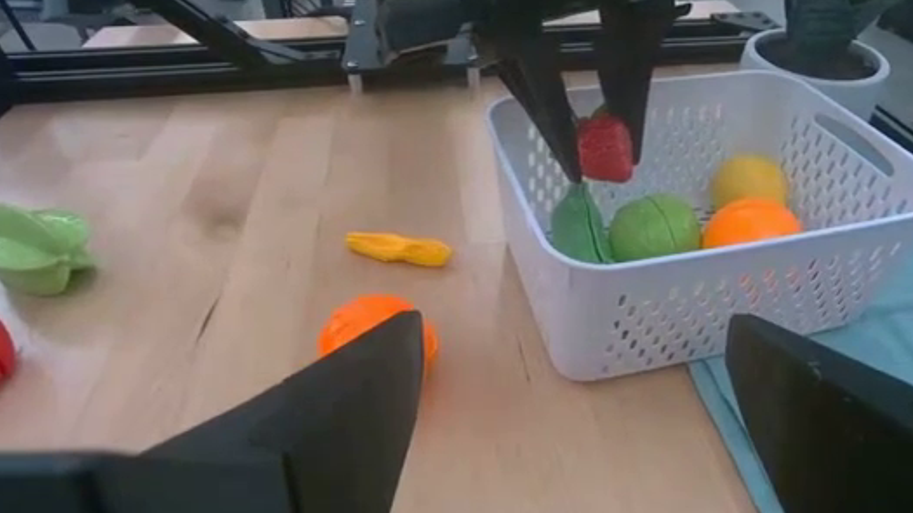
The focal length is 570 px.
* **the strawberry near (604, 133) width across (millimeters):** 26
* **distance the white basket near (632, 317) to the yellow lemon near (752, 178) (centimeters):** 15
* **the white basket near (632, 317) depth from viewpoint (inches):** 9
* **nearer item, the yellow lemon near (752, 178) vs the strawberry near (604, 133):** strawberry
